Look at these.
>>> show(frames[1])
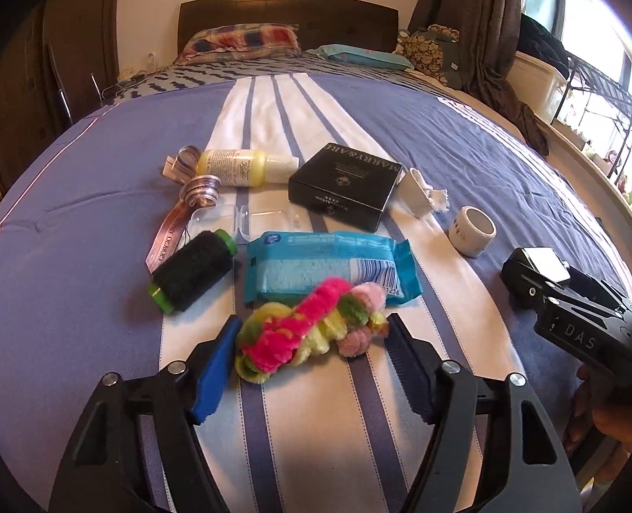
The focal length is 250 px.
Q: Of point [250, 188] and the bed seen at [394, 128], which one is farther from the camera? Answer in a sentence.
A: The bed seen at [394, 128] is the more distant one.
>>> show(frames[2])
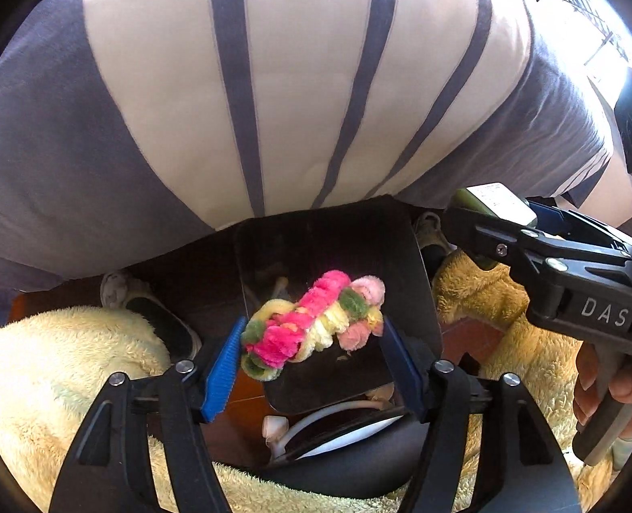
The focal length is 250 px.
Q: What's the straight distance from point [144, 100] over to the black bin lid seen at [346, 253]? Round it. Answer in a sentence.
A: I get 21 cm.
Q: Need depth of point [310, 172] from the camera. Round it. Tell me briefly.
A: Maybe 15 cm.
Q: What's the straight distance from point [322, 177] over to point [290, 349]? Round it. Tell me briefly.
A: ~11 cm
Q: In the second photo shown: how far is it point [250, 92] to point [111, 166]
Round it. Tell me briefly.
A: Roughly 7 cm.
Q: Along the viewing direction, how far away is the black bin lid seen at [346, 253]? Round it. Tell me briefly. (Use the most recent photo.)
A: Approximately 24 cm.
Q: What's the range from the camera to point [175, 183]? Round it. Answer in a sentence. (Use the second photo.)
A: It's about 11 cm away.
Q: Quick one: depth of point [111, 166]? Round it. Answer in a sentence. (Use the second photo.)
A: The depth is 8 cm.
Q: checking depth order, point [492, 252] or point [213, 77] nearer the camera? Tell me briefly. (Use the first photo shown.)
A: Point [492, 252].
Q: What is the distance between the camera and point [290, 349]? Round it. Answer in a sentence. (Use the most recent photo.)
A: It's 9 cm away.
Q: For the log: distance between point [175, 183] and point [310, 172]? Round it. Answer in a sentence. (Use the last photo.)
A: My estimate is 8 cm.
